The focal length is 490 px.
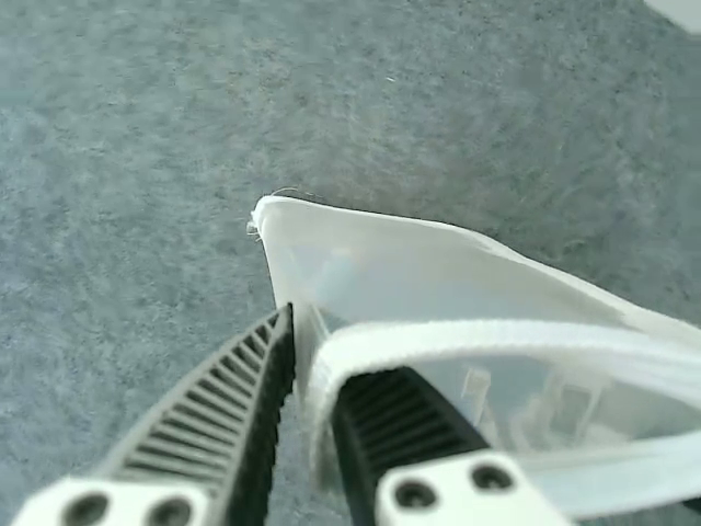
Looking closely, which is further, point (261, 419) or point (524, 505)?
point (261, 419)

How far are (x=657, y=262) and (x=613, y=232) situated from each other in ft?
0.111

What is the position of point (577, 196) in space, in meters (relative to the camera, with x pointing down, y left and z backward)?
(-0.045, -0.144, -0.312)

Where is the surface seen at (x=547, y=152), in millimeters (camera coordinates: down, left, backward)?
(-72, -125, -313)

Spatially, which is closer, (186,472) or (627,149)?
(186,472)

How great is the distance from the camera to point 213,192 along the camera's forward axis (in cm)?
29.4

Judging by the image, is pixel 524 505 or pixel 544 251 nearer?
pixel 524 505

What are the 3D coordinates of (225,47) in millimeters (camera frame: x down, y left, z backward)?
(-134, 76, -302)

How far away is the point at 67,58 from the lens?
29.3cm

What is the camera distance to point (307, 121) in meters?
0.303

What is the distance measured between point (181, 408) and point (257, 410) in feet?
0.048

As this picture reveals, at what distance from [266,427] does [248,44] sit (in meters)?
0.267

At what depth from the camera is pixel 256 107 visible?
30.0 cm

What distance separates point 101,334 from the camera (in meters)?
0.281

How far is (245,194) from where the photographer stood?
296 mm

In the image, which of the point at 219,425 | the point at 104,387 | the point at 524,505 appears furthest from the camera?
the point at 104,387

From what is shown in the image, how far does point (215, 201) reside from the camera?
0.294 m

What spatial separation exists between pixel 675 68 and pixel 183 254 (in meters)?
0.339

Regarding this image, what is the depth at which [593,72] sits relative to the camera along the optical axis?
0.321 meters

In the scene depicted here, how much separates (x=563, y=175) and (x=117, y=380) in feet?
0.964

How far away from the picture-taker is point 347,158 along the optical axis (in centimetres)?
30.3

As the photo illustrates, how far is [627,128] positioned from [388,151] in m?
0.156

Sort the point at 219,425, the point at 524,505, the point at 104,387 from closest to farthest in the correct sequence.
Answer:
the point at 524,505
the point at 219,425
the point at 104,387
